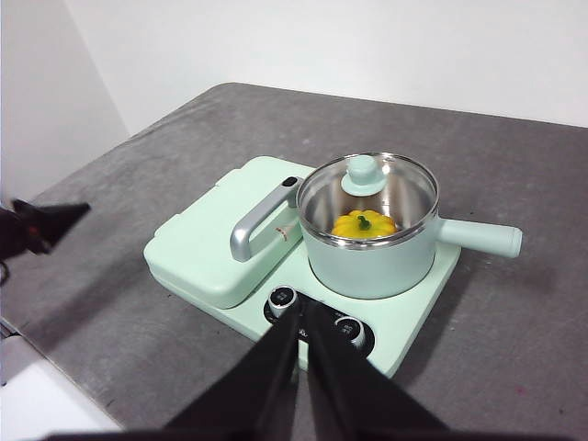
- In this photo, does the pumpkin at (363, 223) lie less than 100 cm from the point the shot was taken from? Write 1 for yes and 0 for no.
- 1
- Using depth, how far is the lid at (366, 177) from the pumpkin at (363, 223)? Roughly is fine.
- approximately 6 cm
- Report the depth value at the lid at (366, 177). Roughly is fine.
- approximately 43 cm
- The dial markings at (282, 297) and the spot at pixel (361, 189): distance? Roughly is fine.
- approximately 15 cm
- Does the dial markings at (282, 297) or the spot at pixel (327, 354) sit farther from the camera?
- the dial markings at (282, 297)
- How far from the camera would you say the spot at pixel (460, 133) is? Roughly is fine.
- approximately 78 cm
- Which one is farther, camera-wise: the spot at pixel (71, 50) or the spot at pixel (77, 389)?
- the spot at pixel (71, 50)
- Give me the depth of the spot at pixel (219, 426). Roughly is fine.
- approximately 7 cm
